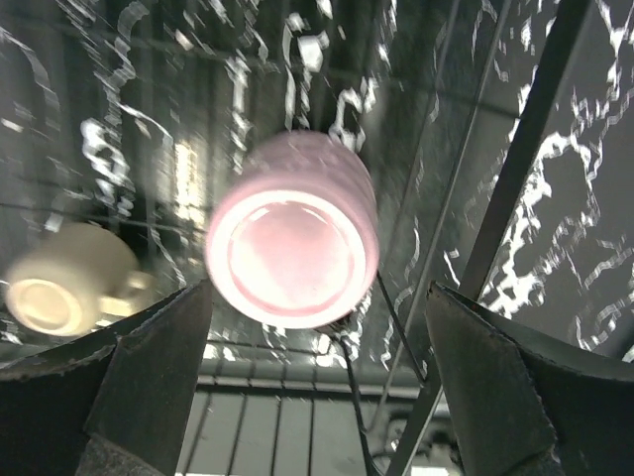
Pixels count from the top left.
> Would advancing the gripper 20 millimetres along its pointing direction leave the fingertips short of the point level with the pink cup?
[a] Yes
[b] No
a
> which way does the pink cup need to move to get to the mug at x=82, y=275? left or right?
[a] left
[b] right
a
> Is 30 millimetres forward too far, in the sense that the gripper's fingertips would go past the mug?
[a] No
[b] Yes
a
